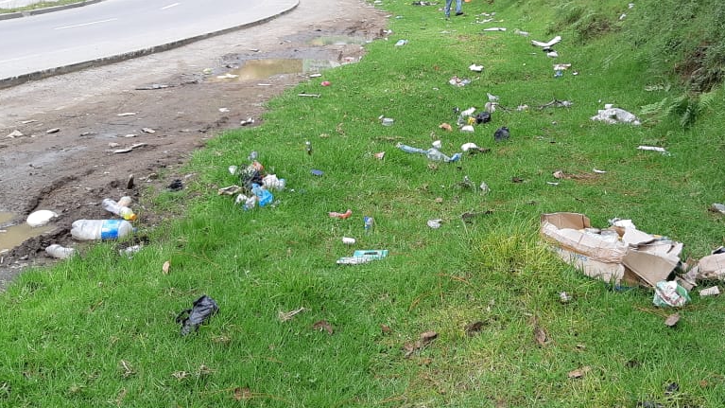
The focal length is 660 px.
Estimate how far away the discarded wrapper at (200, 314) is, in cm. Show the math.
Edge pixels: (180, 331), (216, 301)
Real size ≈ 23.9 cm
Size in the image = sqrt((216 - 180)^2 + (331 - 301)^2) = 47 px
Distance = focal length * real size / size in the image = 660 * 23.9 / 47 = 335.6 cm
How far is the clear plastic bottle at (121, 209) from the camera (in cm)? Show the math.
Edge pixels: (102, 201), (136, 217)
Real size ≈ 27.1 cm
Size in the image = sqrt((136 - 102)^2 + (217 - 201)^2) = 38 px
Distance = focal length * real size / size in the image = 660 * 27.1 / 38 = 470.7 cm
